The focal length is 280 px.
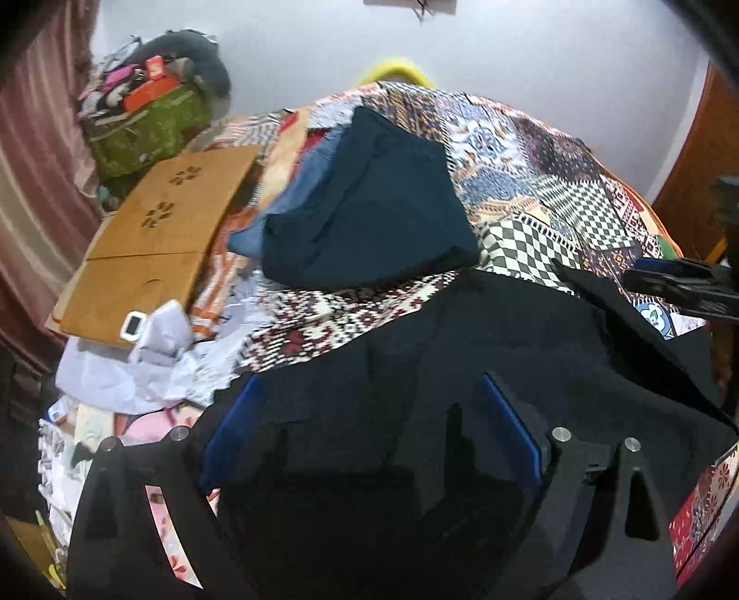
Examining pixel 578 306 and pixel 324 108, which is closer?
pixel 578 306

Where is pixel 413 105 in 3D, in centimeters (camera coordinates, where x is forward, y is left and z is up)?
(53.6, -9.7, 43.9)

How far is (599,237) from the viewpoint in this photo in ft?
1.30

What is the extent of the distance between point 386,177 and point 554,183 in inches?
14.02

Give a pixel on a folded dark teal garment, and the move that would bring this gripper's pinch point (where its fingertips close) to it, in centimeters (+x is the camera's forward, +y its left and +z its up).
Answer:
(369, 202), offset (23.3, 0.1, 16.1)

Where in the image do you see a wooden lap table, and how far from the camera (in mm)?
(158, 239), 385 mm

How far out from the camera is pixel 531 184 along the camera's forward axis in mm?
382

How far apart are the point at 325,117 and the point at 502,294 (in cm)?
52.3

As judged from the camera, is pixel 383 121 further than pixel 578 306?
Yes

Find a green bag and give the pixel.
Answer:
[148, 129]

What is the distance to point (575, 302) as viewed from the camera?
0.683ft

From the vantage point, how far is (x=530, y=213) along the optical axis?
31.1 cm

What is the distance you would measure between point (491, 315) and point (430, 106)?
0.58 m

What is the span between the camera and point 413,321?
212 mm

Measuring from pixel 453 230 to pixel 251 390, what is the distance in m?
0.28

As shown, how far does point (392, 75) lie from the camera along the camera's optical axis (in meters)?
1.05

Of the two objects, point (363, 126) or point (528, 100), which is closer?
point (363, 126)

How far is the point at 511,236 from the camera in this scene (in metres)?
0.29

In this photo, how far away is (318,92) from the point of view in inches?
45.19

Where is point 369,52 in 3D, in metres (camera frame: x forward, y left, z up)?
(0.970, 0.006, 1.154)

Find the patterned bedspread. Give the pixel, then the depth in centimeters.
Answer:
[531, 185], 37.7 centimeters
